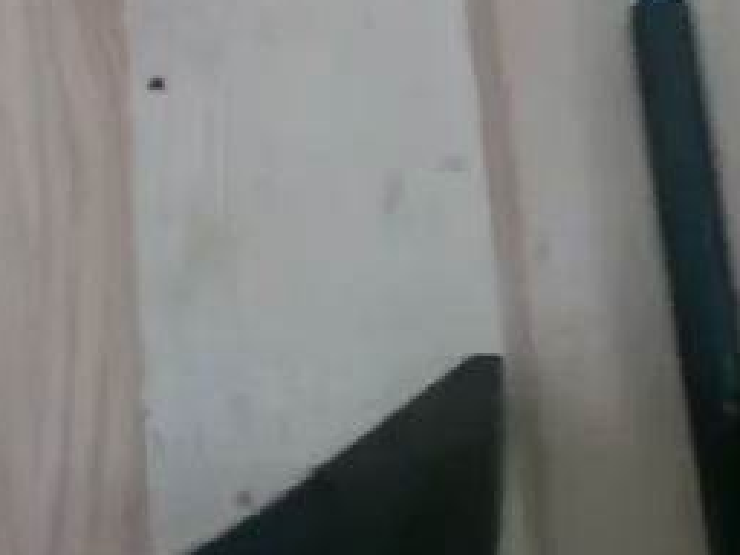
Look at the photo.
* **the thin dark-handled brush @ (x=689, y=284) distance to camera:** 9 centimeters
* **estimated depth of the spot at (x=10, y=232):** 11 centimeters
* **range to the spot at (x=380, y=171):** 10 centimeters
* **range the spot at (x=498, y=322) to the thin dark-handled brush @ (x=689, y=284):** 2 centimeters
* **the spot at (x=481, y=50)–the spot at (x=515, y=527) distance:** 5 centimeters
